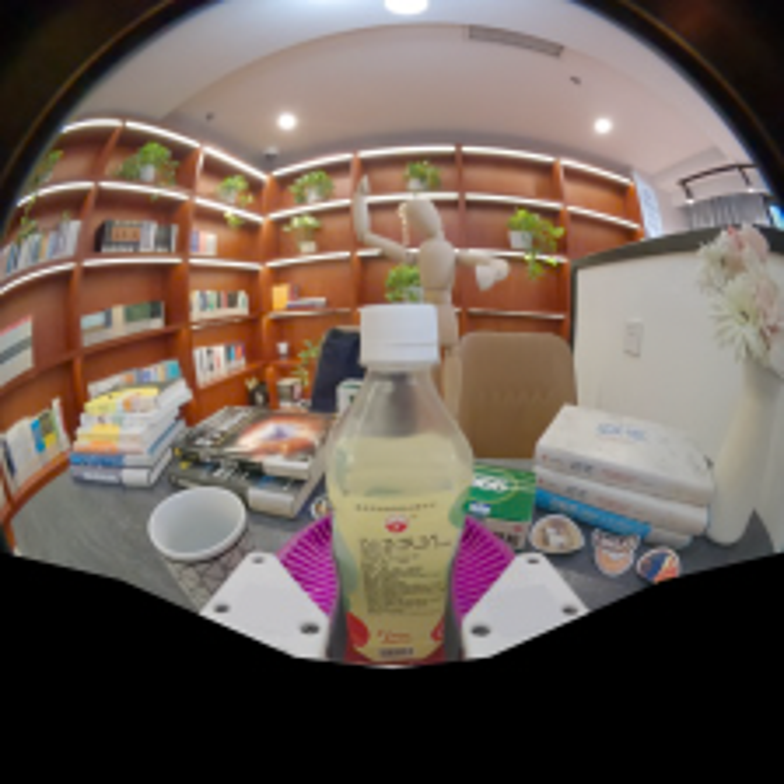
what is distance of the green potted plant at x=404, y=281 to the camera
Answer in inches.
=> 82 inches from the camera.
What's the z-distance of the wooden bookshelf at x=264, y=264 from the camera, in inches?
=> Its depth is about 87 inches.
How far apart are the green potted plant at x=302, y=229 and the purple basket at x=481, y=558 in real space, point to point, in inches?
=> Close to 101 inches.
